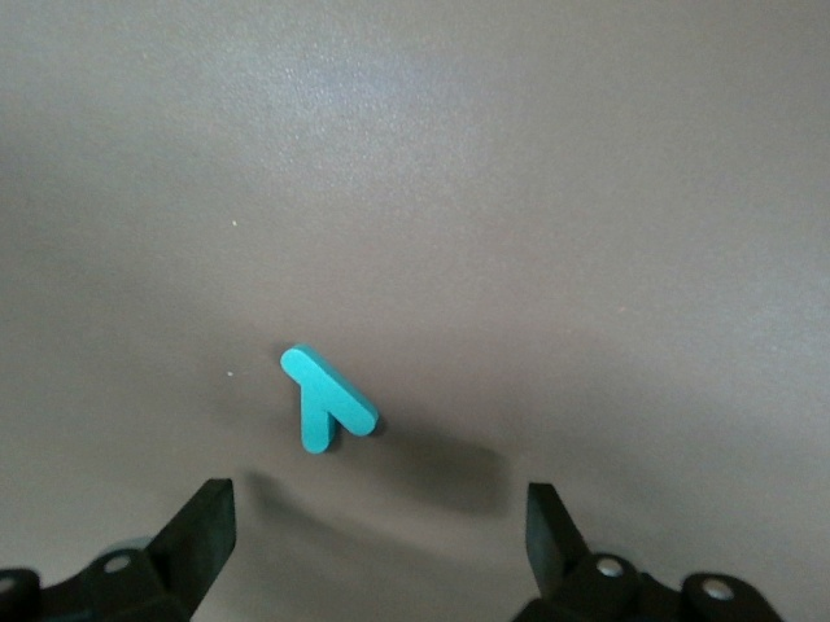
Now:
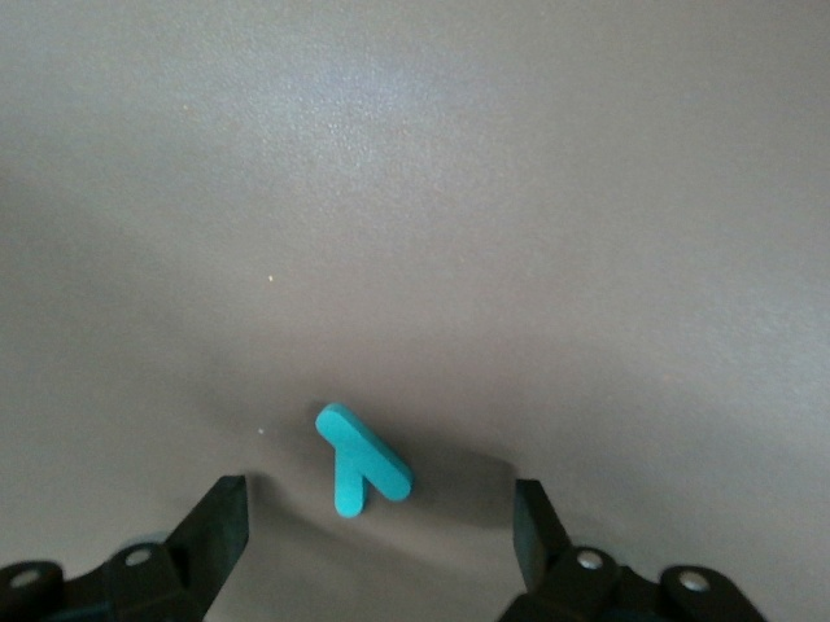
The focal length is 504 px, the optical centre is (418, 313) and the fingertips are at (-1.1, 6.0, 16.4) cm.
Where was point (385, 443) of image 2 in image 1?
[353, 385]
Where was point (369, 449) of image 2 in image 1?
[335, 387]
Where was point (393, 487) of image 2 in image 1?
[358, 422]
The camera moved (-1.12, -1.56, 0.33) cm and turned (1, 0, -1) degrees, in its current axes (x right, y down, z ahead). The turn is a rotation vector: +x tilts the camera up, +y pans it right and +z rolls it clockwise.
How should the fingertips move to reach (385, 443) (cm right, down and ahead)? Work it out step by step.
Same point in image 1: (353, 385)
Lens distortion: small
Corrected for the turn = (353, 385) rotated by (-1, 0, 1) degrees = (352, 393)
Disparity in y = 393 - 443 = -50 px
Pixels from centre = 393 - 313 = 80 px
Depth = (focal length * move down - pixels from centre * move ahead) / disparity = (504 * (-1.56) - 80 * 0.33) / (-50) = (-786.24 - 26.4) / (-50) = -812.64 / (-50) = 16.3 cm
Right of the camera = (x - centre x) * depth / focal length = (385 - 418) * 16.3 / 504 = -1.1 cm
Down from the camera = (y - centre y) * depth / focal length = (443 - 313) * 16.3 / 504 = 4.2 cm
Offset = (right, down, depth) - fingertips = (-1.1, 4.2, 16.3) - (-1.1, 6.0, 16.4) = (0.0, -1.8, -0.1) cm
Between the fingers? maybe
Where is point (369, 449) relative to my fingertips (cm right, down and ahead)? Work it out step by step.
Same point in image 1: (335, 387)
Lens distortion: small
Corrected for the turn = (335, 387) rotated by (-1, 0, 1) degrees = (333, 395)
Disparity in y = 395 - 449 = -54 px
Pixels from centre = 395 - 313 = 82 px
Depth = (focal length * move down - pixels from centre * move ahead) / disparity = (504 * (-1.56) - 82 * 0.33) / (-54) = (-786.24 - 27.06) / (-54) = -813.3 / (-54) = 15.1 cm
Right of the camera = (x - centre x) * depth / focal length = (369 - 418) * 15.1 / 504 = -1.5 cm
Down from the camera = (y - centre y) * depth / focal length = (449 - 313) * 15.1 / 504 = 4.1 cm
Offset = (right, down, depth) - fingertips = (-1.5, 4.1, 15.1) - (-1.1, 6.0, 16.4) = (-0.4, -1.9, -1.3) cm
Between the fingers? no
